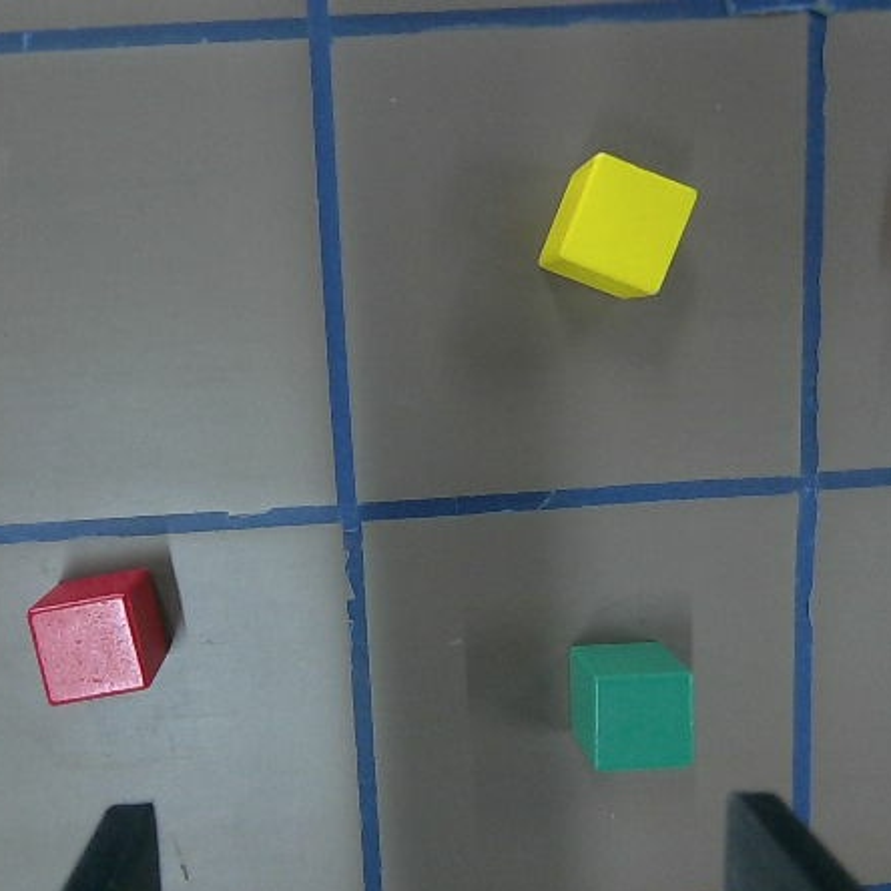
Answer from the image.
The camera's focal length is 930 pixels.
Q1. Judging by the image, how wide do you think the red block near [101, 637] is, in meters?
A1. Roughly 0.07 m

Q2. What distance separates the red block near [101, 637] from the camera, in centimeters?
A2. Roughly 44 cm

